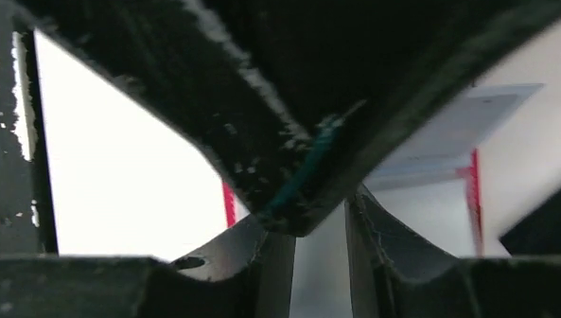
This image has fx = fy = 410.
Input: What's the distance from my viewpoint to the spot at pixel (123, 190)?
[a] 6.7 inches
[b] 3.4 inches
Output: [a] 6.7 inches
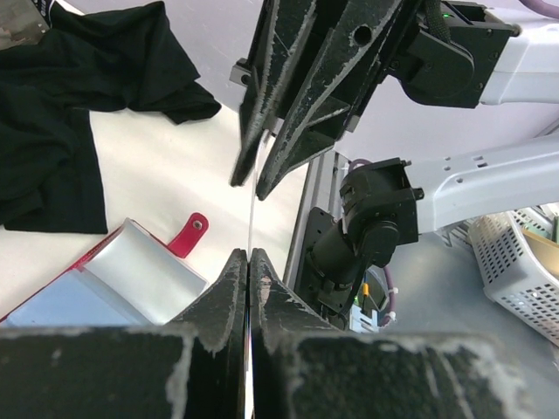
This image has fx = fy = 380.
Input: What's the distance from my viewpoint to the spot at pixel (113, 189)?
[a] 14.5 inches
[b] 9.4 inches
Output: [a] 14.5 inches
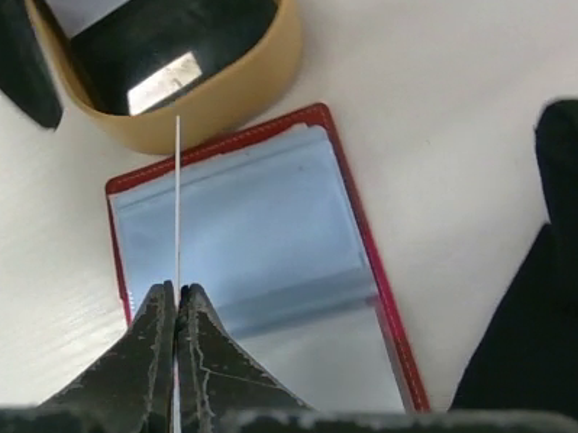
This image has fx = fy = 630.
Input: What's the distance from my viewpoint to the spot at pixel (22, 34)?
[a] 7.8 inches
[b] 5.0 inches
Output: [a] 7.8 inches
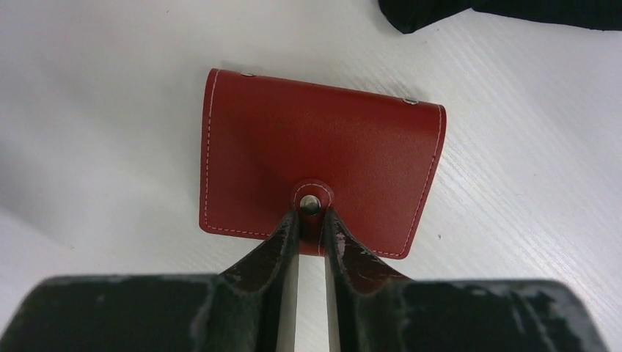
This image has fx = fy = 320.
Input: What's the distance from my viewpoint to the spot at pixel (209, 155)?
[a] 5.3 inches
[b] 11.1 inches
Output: [a] 5.3 inches
